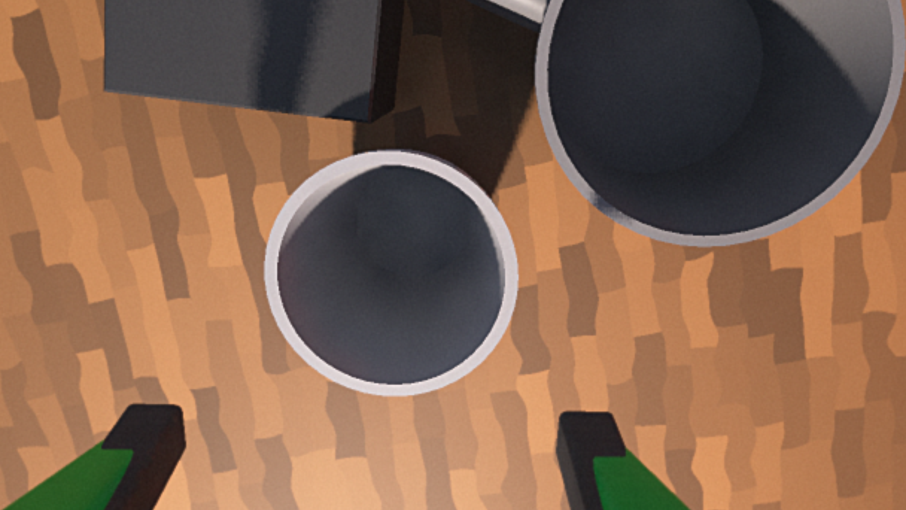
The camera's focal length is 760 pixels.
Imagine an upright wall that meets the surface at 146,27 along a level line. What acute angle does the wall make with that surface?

90 deg

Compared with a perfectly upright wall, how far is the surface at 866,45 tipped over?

4 deg

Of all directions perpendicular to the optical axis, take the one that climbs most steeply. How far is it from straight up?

75 deg

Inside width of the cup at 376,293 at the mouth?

0.053 metres

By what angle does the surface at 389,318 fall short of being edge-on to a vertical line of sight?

9 deg

